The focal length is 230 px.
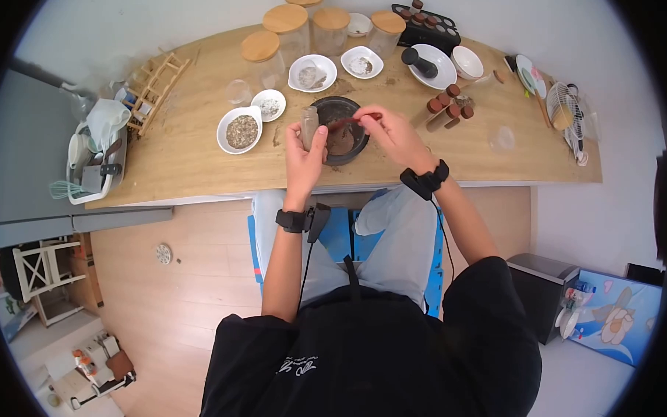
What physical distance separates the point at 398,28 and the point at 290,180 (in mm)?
444

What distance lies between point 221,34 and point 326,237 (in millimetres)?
985

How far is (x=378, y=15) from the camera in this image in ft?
1.300

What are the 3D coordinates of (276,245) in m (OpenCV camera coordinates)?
(-0.096, 0.063, 0.368)

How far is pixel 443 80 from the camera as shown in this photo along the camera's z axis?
503mm

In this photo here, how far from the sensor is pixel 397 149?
331 millimetres

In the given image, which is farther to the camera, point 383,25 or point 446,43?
point 446,43

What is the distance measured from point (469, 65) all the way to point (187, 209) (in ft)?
5.277

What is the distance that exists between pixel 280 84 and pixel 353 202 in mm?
944

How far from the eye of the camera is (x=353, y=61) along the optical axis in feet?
1.668

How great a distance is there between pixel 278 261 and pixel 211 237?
113.6 centimetres

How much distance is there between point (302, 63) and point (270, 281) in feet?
1.607

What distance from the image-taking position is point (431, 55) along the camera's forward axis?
1.544ft

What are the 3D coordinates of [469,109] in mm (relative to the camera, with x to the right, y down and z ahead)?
(321, -230, 424)

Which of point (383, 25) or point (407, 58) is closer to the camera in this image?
point (383, 25)

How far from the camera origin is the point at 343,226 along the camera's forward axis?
1.091 meters

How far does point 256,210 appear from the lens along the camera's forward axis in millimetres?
602

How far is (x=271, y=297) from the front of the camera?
0.360m

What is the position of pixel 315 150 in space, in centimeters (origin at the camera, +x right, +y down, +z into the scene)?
(-2.7, -9.0, 34.5)

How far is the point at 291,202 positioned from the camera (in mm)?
356

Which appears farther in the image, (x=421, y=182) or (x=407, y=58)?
(x=407, y=58)
